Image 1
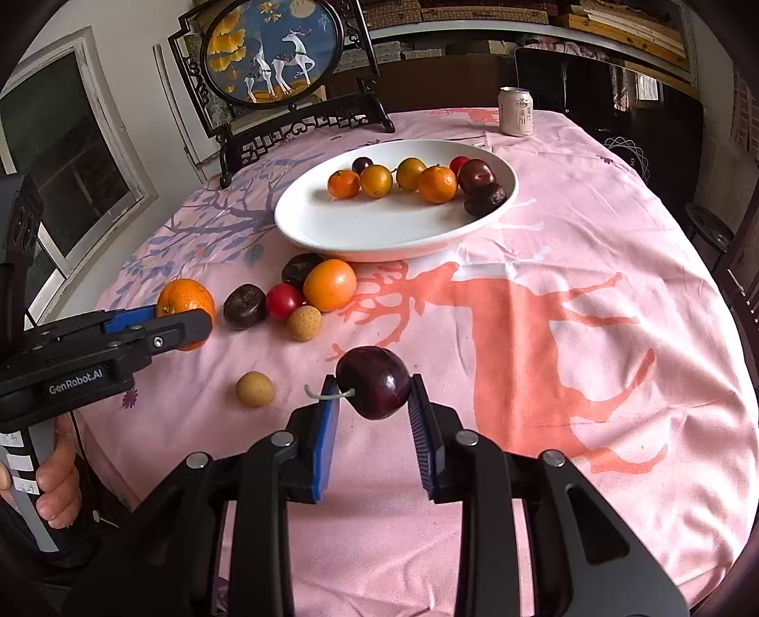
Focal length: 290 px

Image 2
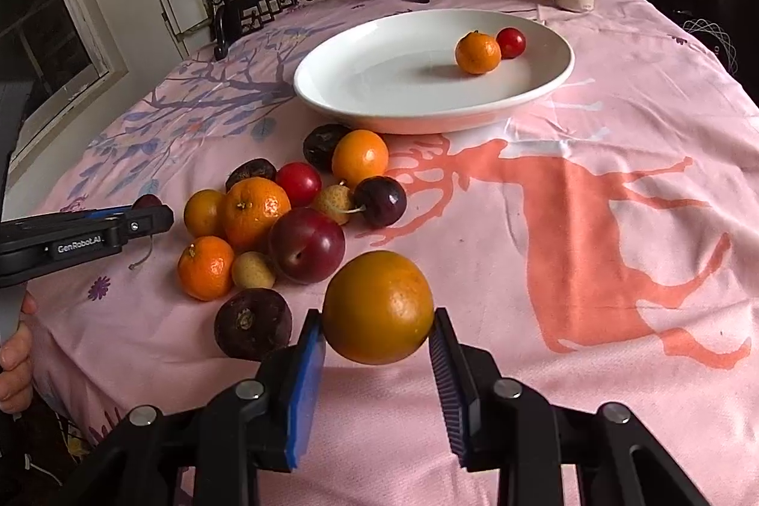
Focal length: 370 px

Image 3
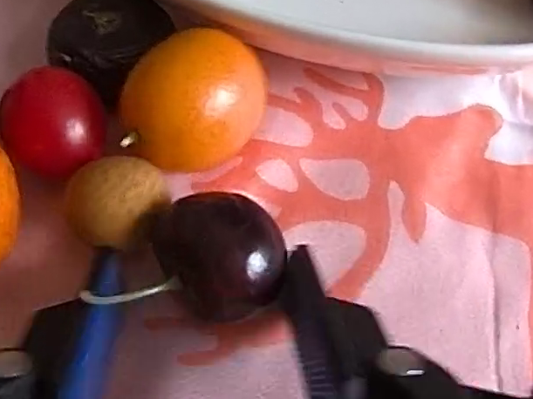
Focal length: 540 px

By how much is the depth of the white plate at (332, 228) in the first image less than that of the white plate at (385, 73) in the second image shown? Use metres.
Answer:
0.057 m
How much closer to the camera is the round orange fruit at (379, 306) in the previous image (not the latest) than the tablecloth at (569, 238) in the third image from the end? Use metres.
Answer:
0.109 m
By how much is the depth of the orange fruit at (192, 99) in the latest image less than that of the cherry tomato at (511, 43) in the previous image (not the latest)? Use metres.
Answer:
0.179 m
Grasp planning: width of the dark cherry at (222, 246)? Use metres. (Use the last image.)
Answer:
About 0.025 m
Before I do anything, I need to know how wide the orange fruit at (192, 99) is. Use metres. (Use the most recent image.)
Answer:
About 0.039 m
